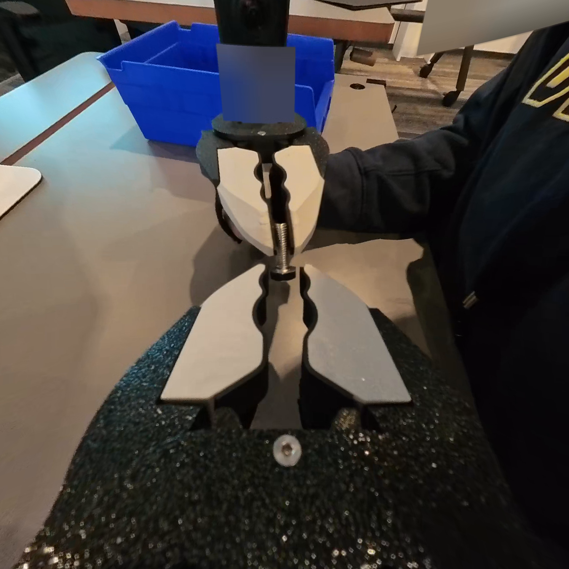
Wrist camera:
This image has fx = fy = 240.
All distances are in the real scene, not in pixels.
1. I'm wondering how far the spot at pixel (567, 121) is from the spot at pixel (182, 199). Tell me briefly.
The distance is about 35.3 centimetres.
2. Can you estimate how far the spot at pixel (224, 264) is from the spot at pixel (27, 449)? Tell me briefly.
20.3 centimetres
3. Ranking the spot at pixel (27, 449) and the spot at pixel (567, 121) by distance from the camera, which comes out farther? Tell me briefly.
That would be the spot at pixel (27, 449).
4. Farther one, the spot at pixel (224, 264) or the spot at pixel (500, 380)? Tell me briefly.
Farther: the spot at pixel (224, 264)
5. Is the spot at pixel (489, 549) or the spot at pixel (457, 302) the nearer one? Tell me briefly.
The spot at pixel (489, 549), by the look of it.
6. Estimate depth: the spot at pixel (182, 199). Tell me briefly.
32.1 centimetres or so.
